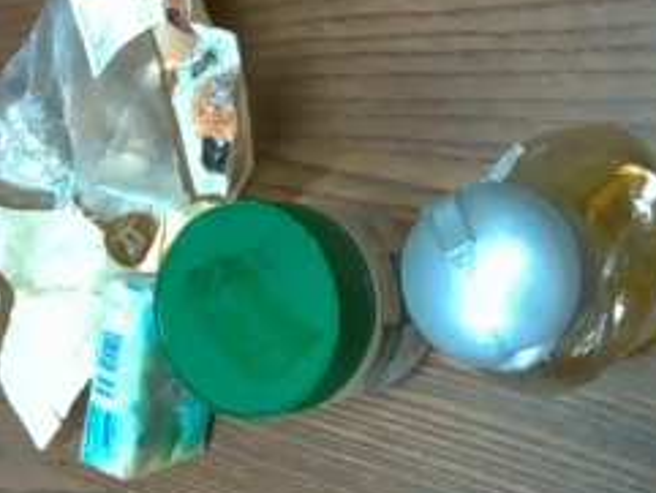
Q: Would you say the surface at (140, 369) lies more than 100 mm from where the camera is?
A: Yep
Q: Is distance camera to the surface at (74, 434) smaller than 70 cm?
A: Yep
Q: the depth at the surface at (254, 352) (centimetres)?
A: 26.2 cm
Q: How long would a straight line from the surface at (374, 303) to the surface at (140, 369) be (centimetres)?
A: 10.6 cm
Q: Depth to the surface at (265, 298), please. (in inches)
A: 10.2 in
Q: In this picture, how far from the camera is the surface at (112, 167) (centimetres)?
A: 35.4 cm
